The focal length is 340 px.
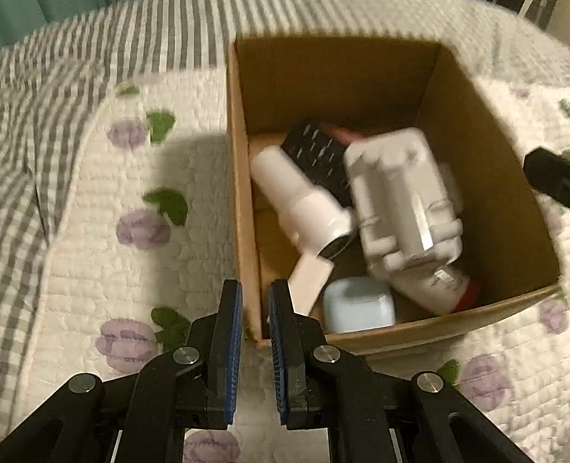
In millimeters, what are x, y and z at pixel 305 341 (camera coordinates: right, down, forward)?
(6, 30, 90)

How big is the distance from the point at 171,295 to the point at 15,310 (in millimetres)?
137

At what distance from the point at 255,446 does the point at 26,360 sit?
180 millimetres

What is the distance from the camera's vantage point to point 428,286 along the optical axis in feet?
0.72

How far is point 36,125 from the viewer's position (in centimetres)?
30.8

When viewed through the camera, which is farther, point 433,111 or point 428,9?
point 428,9

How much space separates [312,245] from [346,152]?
3.11 inches

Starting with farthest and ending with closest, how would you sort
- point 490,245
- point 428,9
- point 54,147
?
point 428,9 > point 54,147 > point 490,245

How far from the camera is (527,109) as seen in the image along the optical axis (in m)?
0.35

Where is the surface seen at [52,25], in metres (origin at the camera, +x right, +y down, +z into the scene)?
(-0.428, -0.380, 0.428)

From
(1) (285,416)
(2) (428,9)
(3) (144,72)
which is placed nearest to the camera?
(1) (285,416)

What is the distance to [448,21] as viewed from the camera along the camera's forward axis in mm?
431

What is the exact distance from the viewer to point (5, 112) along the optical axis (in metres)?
0.34

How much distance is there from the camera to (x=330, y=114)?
30.5 centimetres

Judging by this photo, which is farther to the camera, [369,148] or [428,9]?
[428,9]

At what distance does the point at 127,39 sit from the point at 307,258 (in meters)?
0.41

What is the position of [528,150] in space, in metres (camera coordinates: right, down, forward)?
(0.301, -0.090, 0.326)

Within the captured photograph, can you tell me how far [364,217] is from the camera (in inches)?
8.98

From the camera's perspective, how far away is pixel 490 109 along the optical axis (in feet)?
0.67

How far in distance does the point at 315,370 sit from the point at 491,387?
0.23 m

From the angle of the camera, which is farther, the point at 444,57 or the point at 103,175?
the point at 103,175

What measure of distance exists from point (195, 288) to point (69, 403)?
0.631 ft

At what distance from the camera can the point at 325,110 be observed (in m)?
0.30
